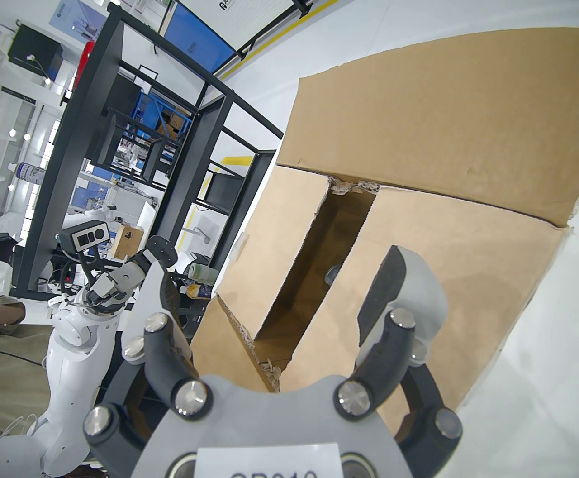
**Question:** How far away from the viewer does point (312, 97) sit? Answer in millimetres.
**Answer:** approximately 276 millimetres

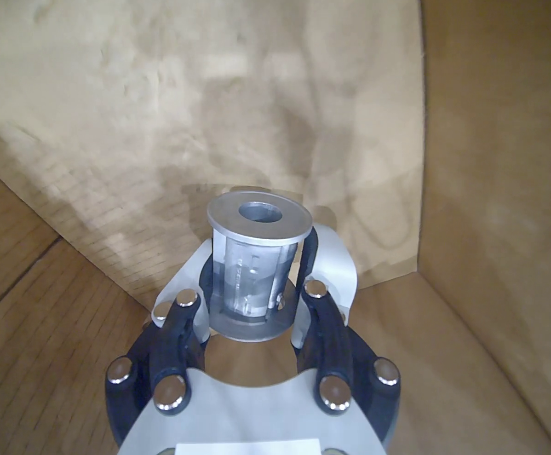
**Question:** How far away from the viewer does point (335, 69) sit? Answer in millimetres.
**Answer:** approximately 107 millimetres

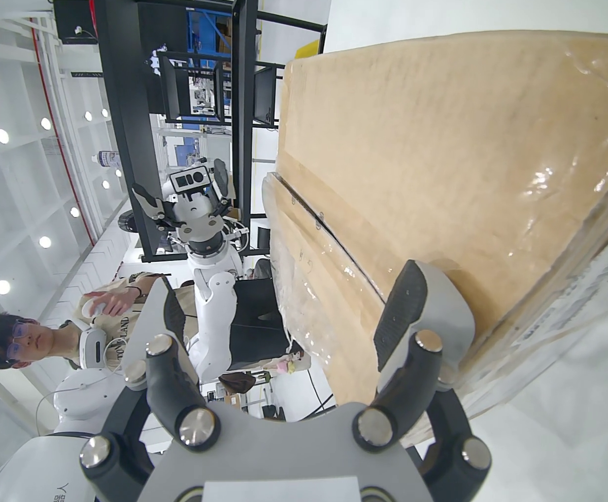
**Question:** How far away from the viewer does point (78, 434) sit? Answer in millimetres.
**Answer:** approximately 363 millimetres

